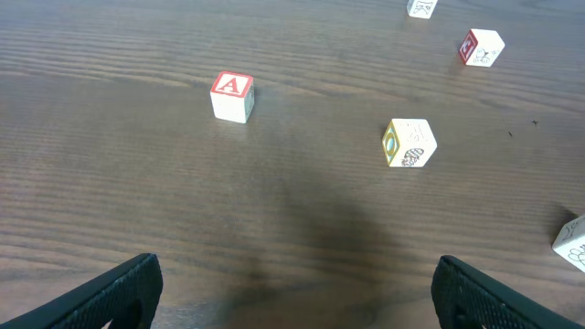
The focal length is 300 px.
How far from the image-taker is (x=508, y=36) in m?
0.40

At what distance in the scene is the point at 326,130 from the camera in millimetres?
273

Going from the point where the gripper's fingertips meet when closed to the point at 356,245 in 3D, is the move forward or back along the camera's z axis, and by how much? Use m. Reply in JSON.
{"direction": "forward", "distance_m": 0.116}

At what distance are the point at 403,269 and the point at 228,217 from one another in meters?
0.13

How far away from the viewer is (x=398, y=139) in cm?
23.4

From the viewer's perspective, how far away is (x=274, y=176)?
0.786 ft

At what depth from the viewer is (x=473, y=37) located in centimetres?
33.5

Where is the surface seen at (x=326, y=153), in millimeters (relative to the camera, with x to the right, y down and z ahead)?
(27, -10, 258)

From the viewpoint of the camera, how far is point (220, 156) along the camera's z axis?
0.812 ft

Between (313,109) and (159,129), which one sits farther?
(313,109)

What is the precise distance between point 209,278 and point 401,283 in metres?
0.13

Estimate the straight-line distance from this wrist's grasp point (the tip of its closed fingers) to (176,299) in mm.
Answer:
124

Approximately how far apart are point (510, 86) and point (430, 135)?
0.18 metres

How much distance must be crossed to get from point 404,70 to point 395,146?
0.451 feet

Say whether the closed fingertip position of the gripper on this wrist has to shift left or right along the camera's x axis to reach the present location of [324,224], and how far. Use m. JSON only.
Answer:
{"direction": "right", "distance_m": 0.022}

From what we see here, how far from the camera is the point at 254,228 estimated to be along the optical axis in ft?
0.70

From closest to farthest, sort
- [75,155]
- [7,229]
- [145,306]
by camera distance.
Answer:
[145,306], [7,229], [75,155]

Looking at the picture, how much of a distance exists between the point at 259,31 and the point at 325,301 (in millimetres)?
309

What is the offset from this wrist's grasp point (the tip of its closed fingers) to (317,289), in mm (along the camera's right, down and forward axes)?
(16, 47, 97)

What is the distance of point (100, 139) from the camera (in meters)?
0.25

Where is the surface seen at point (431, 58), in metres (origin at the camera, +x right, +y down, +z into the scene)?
(0.163, -0.128, 0.352)

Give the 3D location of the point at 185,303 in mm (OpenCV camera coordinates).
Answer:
(-68, 85, 181)

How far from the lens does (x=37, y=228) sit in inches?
7.97

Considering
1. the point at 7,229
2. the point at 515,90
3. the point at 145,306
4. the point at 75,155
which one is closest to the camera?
the point at 145,306

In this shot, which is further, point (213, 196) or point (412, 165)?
point (412, 165)

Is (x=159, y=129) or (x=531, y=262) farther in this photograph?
(x=159, y=129)

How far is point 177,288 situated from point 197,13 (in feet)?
1.10
